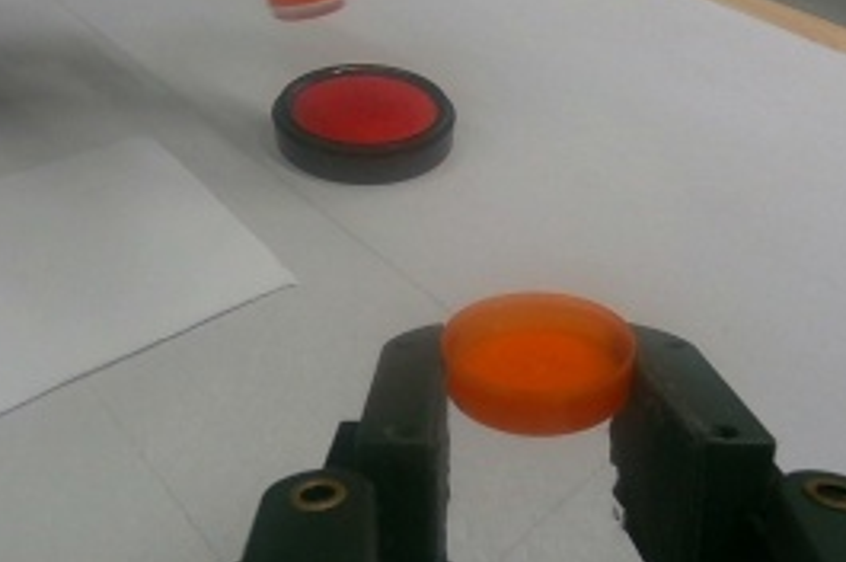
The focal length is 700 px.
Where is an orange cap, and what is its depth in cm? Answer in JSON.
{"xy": [304, 1], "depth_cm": 21.8}
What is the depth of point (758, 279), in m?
0.23
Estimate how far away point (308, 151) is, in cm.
24.6
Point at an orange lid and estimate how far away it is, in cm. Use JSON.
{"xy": [541, 349], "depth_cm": 9.0}
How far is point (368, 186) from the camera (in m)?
0.25
